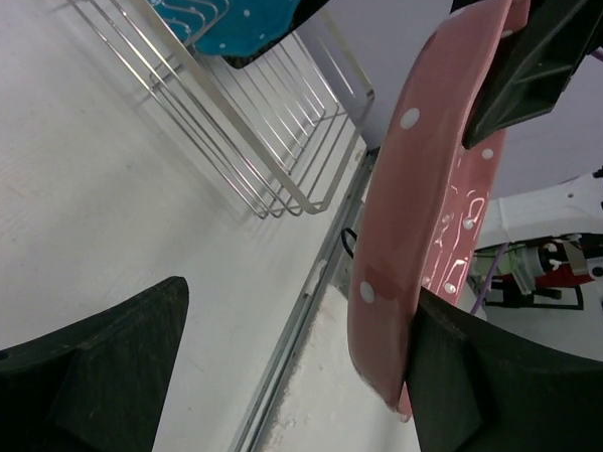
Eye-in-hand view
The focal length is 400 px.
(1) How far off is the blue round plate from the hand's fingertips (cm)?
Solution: 40.4
